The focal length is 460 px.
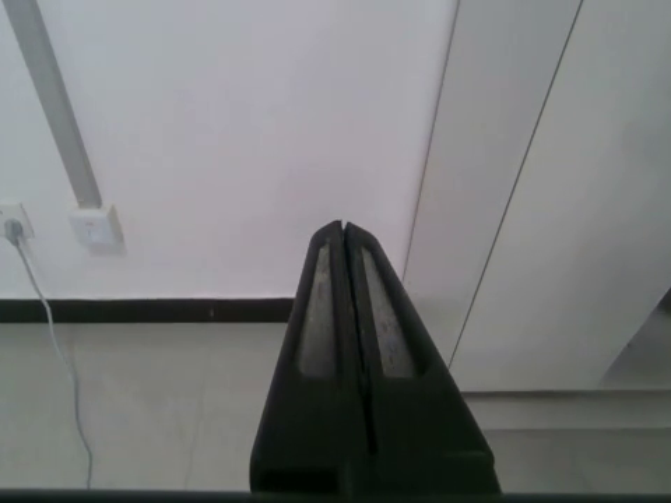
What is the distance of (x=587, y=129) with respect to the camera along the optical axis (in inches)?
14.70

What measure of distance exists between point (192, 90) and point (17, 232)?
0.351 meters

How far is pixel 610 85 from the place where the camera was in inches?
13.88

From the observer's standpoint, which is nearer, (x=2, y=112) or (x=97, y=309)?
(x=2, y=112)

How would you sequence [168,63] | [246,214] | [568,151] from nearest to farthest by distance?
[568,151], [168,63], [246,214]

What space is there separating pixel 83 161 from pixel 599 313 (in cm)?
65.9

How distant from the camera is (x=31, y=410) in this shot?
65.3 cm

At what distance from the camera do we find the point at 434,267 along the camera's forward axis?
1.986 ft

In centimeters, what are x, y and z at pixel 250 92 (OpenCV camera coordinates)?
(-10.5, -19.5, 55.6)

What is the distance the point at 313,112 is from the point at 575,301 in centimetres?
37.6

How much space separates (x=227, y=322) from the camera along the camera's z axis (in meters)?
0.779

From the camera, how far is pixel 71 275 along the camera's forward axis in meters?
0.698

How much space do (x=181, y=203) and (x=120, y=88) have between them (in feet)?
0.553

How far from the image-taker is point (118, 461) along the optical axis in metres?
0.616

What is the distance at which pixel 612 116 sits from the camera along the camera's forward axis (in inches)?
14.53

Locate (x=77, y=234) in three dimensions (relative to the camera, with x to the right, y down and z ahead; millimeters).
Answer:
(-371, -25, 628)

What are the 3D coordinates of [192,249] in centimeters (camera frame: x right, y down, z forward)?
(-22.2, -0.3, 68.8)

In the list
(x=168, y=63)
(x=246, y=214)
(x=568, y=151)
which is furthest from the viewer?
(x=246, y=214)

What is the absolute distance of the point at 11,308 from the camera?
720 millimetres

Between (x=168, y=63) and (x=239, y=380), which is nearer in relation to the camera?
(x=168, y=63)

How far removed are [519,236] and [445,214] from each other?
0.434 feet

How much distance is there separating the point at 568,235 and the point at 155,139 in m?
0.491

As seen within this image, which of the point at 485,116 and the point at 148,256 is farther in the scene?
the point at 148,256
